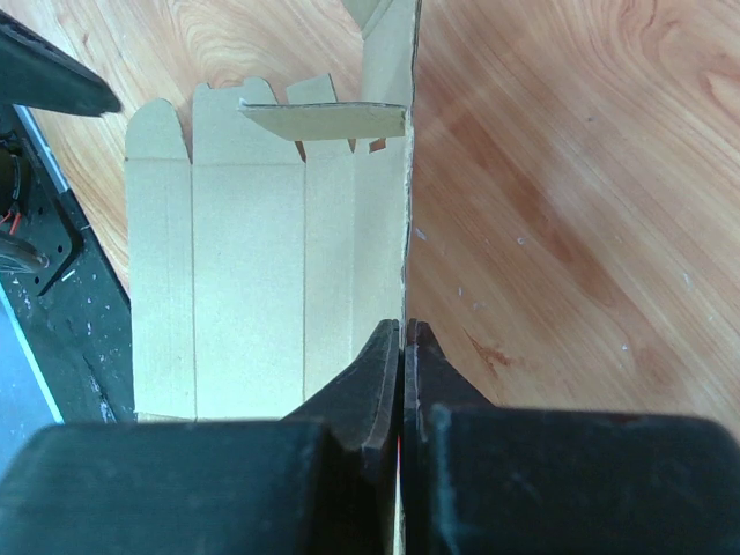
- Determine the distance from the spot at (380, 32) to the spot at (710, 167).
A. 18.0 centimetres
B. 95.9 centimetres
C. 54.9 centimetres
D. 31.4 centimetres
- A. 18.0 centimetres
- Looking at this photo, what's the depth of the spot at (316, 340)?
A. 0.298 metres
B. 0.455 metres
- A. 0.298 metres
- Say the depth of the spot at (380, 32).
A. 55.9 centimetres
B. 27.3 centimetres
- B. 27.3 centimetres
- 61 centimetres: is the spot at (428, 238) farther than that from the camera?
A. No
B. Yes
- A. No
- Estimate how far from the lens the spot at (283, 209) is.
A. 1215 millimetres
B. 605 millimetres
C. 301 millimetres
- C. 301 millimetres
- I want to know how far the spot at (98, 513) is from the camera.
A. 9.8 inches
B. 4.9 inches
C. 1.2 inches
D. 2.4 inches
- C. 1.2 inches
